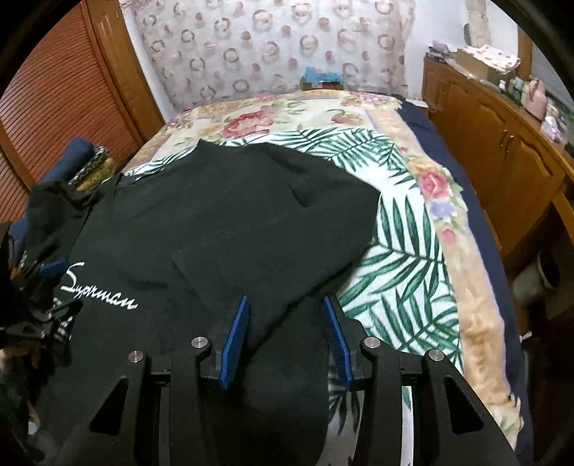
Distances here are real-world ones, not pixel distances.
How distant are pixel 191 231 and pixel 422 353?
22.3 centimetres

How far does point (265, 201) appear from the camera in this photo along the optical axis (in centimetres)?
20.8

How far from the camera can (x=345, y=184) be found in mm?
203

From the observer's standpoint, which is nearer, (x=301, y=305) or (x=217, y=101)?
(x=301, y=305)

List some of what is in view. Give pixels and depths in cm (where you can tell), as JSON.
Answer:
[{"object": "floral bedspread", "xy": [401, 251], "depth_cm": 16.8}, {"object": "wooden cabinet", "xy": [502, 143]}, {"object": "slatted wooden door", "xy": [53, 90]}]

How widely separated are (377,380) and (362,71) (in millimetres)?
1968

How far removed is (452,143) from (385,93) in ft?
2.257

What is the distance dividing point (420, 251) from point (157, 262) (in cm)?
23.6

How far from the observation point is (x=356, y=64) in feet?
4.090

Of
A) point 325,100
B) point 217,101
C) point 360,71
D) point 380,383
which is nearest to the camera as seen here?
point 380,383

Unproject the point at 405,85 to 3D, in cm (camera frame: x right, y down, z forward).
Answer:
(101.2, -132.3, 129.0)

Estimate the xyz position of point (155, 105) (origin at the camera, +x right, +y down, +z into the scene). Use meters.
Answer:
(-1.182, -1.291, 1.505)

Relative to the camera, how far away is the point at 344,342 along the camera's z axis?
80 mm

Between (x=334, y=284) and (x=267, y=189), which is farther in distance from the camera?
(x=267, y=189)

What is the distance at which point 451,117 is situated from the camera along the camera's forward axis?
1.031 m

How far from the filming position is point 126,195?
27.4 centimetres

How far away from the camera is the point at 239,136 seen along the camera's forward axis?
84.0 centimetres

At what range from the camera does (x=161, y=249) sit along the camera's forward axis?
194mm
